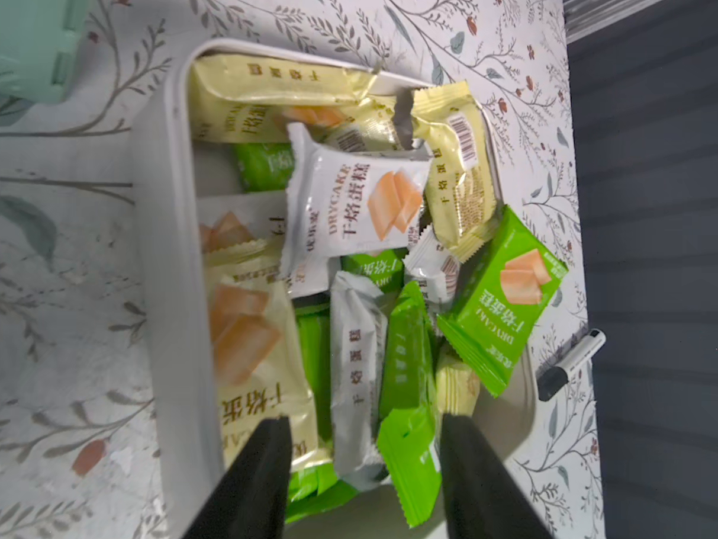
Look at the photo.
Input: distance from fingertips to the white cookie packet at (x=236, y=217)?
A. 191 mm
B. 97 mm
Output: B
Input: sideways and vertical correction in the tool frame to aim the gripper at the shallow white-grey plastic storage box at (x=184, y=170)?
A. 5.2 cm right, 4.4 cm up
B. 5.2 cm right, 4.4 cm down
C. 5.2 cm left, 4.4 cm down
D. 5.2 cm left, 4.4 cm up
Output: D
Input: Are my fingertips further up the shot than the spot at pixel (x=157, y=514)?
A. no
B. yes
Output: B
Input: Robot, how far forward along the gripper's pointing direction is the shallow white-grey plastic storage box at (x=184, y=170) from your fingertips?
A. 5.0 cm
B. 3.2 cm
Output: A
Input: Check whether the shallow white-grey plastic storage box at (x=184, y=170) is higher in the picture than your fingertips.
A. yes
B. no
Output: A
